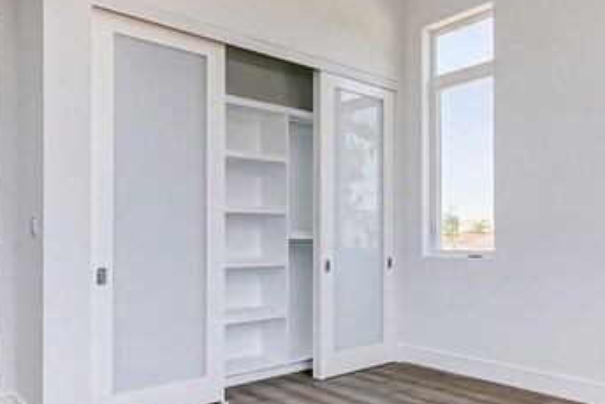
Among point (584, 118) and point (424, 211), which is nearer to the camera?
point (584, 118)

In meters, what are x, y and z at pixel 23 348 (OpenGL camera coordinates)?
(-1.67, -0.91, -3.47)

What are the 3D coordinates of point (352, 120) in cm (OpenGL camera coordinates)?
(45, 69, -457)

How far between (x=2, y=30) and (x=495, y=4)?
3.43m

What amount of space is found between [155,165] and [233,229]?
116cm

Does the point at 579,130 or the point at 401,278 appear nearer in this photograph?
the point at 579,130

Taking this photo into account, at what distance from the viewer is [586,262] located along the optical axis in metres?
3.38

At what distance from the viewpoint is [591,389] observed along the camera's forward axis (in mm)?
3280

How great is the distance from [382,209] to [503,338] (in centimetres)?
153

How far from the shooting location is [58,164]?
10.4 feet

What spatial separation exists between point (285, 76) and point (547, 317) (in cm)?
290

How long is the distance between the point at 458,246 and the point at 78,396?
298cm

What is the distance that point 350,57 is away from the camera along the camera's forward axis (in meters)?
4.52

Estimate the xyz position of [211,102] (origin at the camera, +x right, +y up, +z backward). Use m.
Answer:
(-0.58, 0.65, -3.76)

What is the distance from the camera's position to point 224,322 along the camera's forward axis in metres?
3.79

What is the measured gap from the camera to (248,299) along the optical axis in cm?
458

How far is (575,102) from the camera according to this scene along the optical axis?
11.6ft

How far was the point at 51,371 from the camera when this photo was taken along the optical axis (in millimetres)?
3046

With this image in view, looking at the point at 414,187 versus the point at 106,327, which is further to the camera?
the point at 414,187

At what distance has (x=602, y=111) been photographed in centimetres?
336

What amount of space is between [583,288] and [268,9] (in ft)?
9.87
